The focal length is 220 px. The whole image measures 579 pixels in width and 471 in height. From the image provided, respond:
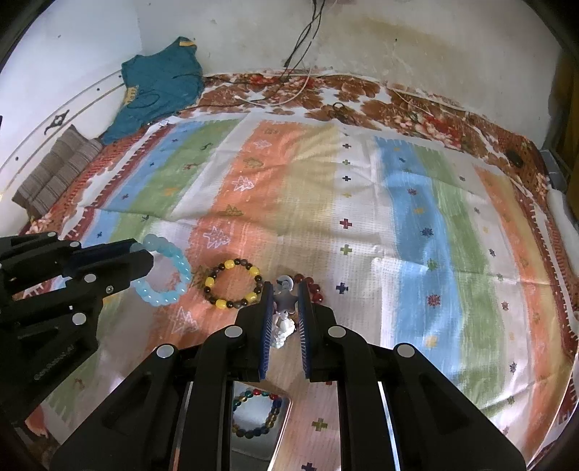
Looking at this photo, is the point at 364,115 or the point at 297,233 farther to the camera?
the point at 364,115

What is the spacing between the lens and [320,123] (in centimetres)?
55.9

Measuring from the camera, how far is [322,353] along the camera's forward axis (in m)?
0.070

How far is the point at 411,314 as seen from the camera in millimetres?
256

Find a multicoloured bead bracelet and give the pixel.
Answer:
(257, 413)

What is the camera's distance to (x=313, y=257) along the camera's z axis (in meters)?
0.312

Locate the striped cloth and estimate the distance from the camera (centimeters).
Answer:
[362, 217], 35.1 centimeters

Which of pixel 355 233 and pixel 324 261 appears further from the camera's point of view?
pixel 355 233

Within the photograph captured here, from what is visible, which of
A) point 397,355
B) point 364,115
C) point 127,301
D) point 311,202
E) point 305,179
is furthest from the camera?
point 364,115

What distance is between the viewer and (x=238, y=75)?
0.767 meters

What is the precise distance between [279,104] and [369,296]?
63.9 centimetres

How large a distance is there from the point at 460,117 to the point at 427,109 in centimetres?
17.1

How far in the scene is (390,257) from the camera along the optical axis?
0.965 ft

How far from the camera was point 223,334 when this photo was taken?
7.6 cm

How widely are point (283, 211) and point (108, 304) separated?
0.329 m

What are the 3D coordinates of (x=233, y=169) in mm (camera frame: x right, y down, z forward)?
(-114, -139, 433)

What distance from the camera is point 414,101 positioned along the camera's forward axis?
619mm

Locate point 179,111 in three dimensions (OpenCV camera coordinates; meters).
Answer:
(-0.409, -0.470, 0.664)

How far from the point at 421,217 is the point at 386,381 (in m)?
0.366
